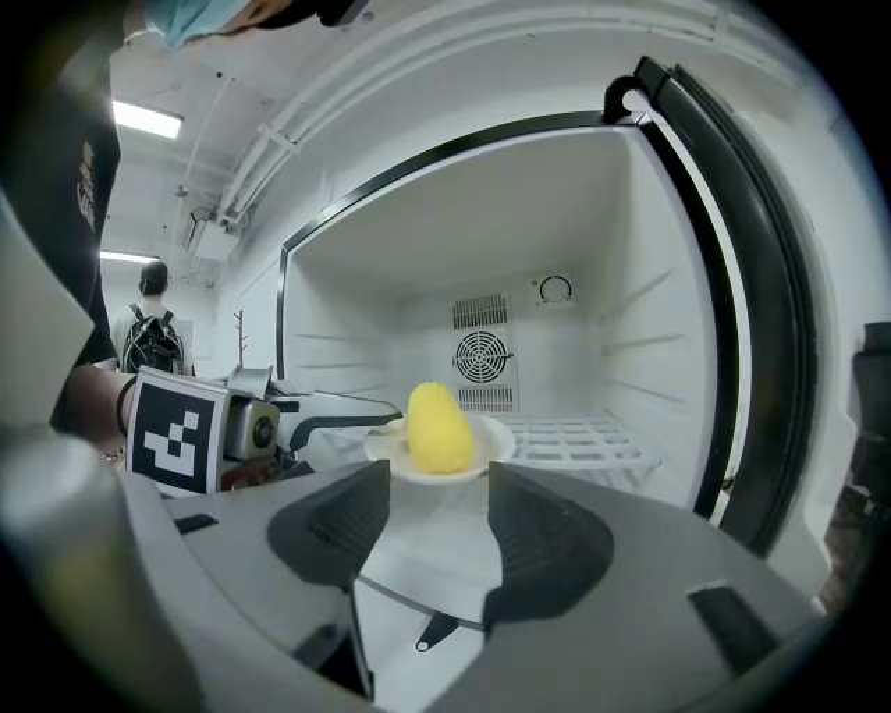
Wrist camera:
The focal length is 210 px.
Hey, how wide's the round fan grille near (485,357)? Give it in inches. about 3.2 in
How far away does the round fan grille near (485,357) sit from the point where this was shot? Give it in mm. about 319 mm
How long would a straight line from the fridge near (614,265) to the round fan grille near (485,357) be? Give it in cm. about 20.8 cm
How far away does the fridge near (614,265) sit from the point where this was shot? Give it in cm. about 16.5 cm
